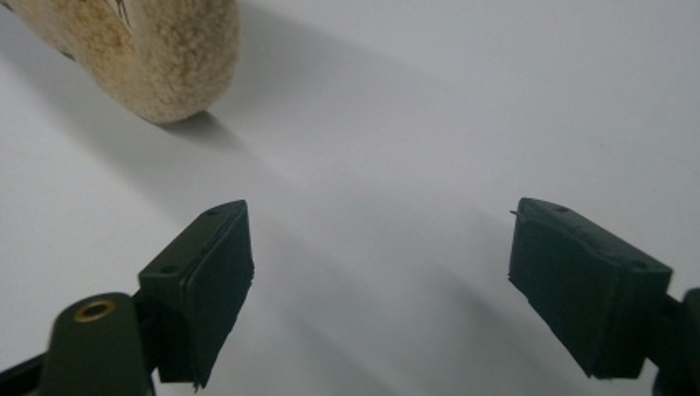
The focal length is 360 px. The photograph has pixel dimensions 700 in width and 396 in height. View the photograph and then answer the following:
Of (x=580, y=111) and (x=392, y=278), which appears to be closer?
(x=392, y=278)

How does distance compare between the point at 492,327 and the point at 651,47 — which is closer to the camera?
the point at 492,327

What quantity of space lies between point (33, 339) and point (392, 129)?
0.498 ft

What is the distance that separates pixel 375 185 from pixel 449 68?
85 mm

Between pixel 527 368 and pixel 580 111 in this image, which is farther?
pixel 580 111

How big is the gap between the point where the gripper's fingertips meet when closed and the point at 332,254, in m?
0.027

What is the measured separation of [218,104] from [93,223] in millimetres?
76

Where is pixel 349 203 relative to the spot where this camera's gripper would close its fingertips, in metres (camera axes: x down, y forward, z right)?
(-0.004, 0.030, -0.009)

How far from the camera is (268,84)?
0.184 meters

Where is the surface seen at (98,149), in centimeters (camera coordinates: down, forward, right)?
(-2.2, 16.3, -11.5)

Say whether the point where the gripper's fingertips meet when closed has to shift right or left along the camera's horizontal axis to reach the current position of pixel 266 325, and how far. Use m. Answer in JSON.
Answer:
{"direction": "left", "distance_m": 0.036}

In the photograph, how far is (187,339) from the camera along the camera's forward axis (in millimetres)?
63

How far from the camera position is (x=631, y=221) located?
0.437ft

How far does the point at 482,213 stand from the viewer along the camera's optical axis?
0.138 metres

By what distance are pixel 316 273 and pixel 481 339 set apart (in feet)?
0.189

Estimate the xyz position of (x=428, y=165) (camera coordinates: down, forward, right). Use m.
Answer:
(-0.013, 0.152, 0.033)

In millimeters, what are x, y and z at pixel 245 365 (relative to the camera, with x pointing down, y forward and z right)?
(52, 110, -32)

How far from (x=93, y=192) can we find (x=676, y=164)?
242mm

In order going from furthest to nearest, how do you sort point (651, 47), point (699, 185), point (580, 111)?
1. point (651, 47)
2. point (580, 111)
3. point (699, 185)

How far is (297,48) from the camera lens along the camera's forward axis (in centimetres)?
20.1

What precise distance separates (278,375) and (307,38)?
0.174 m

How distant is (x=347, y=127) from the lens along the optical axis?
0.165 metres

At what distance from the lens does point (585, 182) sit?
0.144 meters

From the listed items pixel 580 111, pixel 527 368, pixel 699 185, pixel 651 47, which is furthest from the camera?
pixel 651 47

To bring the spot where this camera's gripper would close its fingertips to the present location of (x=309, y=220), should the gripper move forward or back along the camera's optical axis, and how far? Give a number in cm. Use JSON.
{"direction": "forward", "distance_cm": 2.6}

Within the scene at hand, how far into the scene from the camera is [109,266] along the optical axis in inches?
5.15

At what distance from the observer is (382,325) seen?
11.6cm
